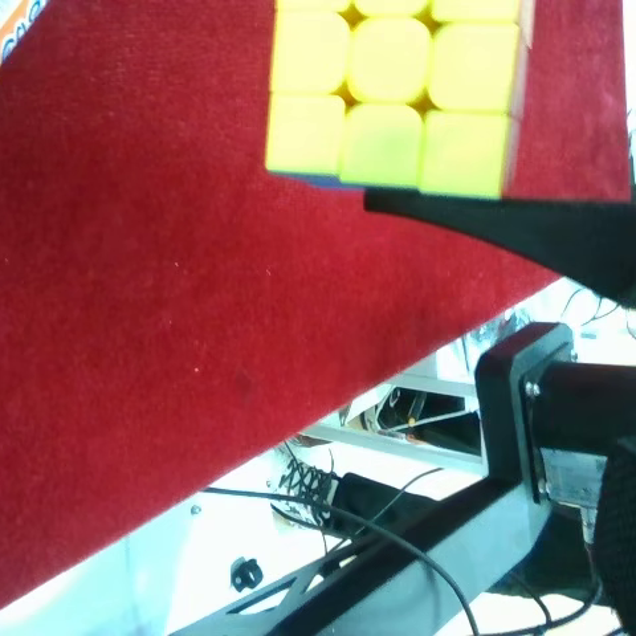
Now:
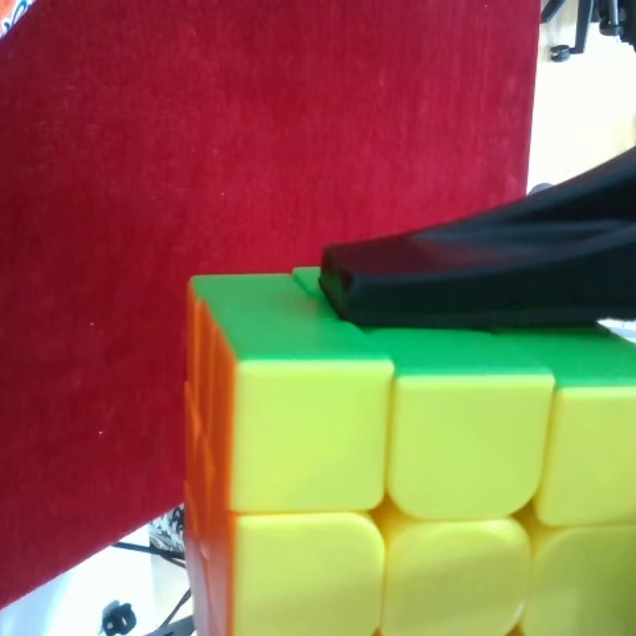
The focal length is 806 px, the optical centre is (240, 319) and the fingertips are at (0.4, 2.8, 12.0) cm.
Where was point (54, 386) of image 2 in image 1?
[147, 324]
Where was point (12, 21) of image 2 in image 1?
out of view
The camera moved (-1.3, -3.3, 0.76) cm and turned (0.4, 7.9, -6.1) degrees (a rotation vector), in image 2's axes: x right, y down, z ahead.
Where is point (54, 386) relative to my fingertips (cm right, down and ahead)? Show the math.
Same point in image 1: (147, 324)
Lens distortion: small
Without the rotation = (147, 324) rotated by (-0.4, -7.9, 6.1) degrees = (32, 314)
Parallax in y = 314 - 386 = -72 px
Pixels from centre = 314 - 319 = -5 px
Depth = (focal length * move down - pixels from centre * move ahead) / parallax = (806 * (-3.3) - (-5) * 0.76) / (-72) = (-2659.8 - (-3.8)) / (-72) = -2656 / (-72) = 36.9 cm
Right of the camera = (x - centre x) * depth / focal length = (54 - 240) * 36.9 / 806 = -8.5 cm
Down from the camera = (y - centre y) * depth / focal length = (386 - 319) * 36.9 / 806 = 3.1 cm
Offset = (right, down, depth) - fingertips = (-8.5, 3.1, 36.9) - (0.4, 2.8, 12.0) = (-8.9, 0.3, 24.9) cm
Between the fingers? no
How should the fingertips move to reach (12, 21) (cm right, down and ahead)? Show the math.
Same point in image 1: out of view, so can't triangulate
Depth by eye: about 30.3 cm
Right of the camera = (x - centre x) * depth / focal length = (12 - 240) * 30.3 / 806 = -8.6 cm
Down from the camera = (y - centre y) * depth / focal length = (21 - 319) * 30.3 / 806 = -11.2 cm
Offset = (right, down, depth) - fingertips = (-8.6, -11.2, 30.3) - (0.4, 2.8, 12.0) = (-9.0, -14.0, 18.3) cm
Between the fingers? no
